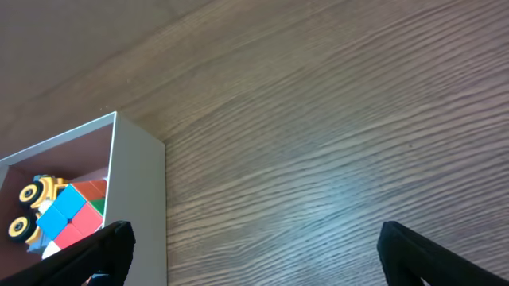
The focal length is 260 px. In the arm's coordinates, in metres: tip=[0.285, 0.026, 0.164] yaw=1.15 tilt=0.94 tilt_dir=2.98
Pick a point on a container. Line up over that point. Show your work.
Container: at (140, 183)
Where the gripper would land: (313, 258)
Error right in the image ~ -0.180 m
Error up in the image ~ 0.077 m
Image right, in the arm's axes = (cos(yaw), sin(yaw)) = (cos(1.15), sin(1.15)) = (0.408, 0.913)
Image up, in the arm's axes = (-sin(yaw), cos(yaw)) = (-0.913, 0.408)
Move = error right * image right + error up * image up = -0.180 * (0.408, 0.913) + 0.077 * (-0.913, 0.408) = (-0.144, -0.133) m
Target = tip + move = (0.285, 0.026) + (-0.144, -0.133) = (0.141, -0.107) m
Length of the move = sqrt((-0.144)**2 + (-0.133)**2) = 0.196 m
Lined up to begin with (within 0.02 m)? 0.196 >= 0.02, so no
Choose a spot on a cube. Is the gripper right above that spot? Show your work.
Cube: at (71, 210)
Where the gripper would land: (313, 258)
Error right in the image ~ -0.204 m
Error up in the image ~ 0.037 m
Image right, in the arm's axes = (cos(yaw), sin(yaw)) = (cos(1.15), sin(1.15)) = (0.408, 0.913)
Image up, in the arm's axes = (-sin(yaw), cos(yaw)) = (-0.913, 0.408)
Move = error right * image right + error up * image up = -0.204 * (0.408, 0.913) + 0.037 * (-0.913, 0.408) = (-0.117, -0.171) m
Target = tip + move = (0.285, 0.026) + (-0.117, -0.171) = (0.168, -0.145) m
Length of the move = sqrt((-0.117)**2 + (-0.171)**2) = 0.207 m
Lined up (within 0.02 m)? 0.207 >= 0.02, so no
